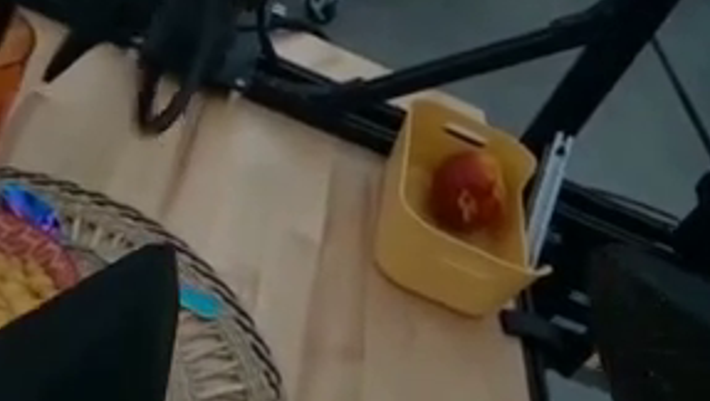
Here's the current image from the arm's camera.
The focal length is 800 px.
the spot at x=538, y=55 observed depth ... 30.5in
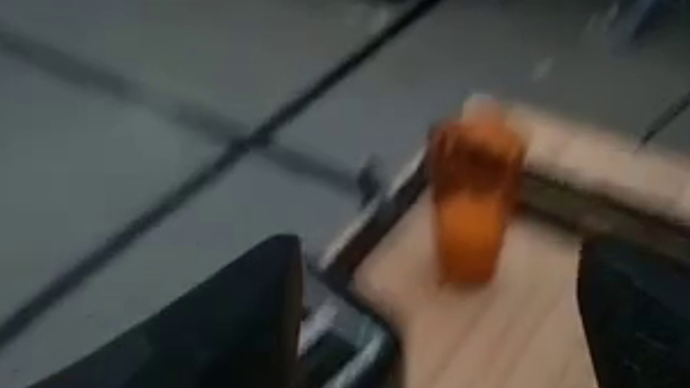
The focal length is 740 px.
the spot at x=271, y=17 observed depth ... 120.7in
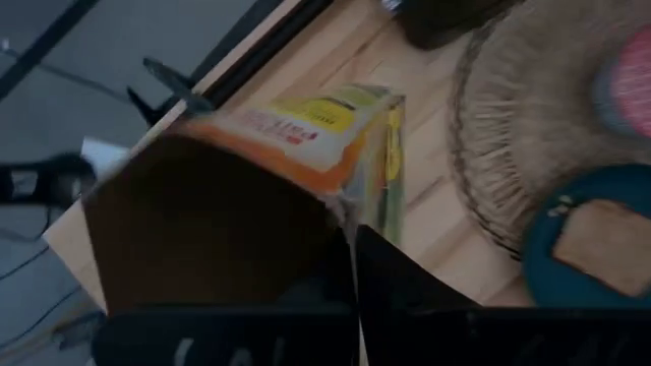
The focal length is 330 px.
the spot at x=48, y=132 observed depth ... 50.5in
